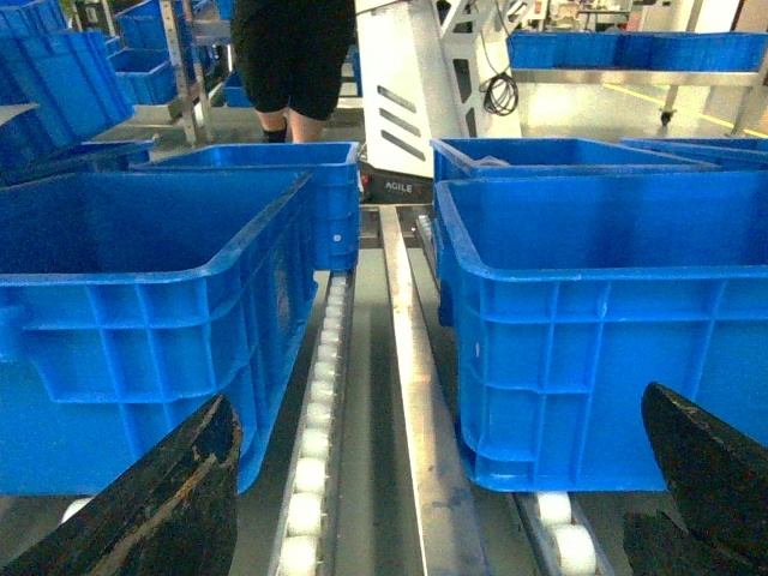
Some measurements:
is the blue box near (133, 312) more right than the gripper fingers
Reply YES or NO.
NO

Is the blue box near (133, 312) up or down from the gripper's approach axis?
down

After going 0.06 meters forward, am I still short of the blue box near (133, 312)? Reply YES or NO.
YES

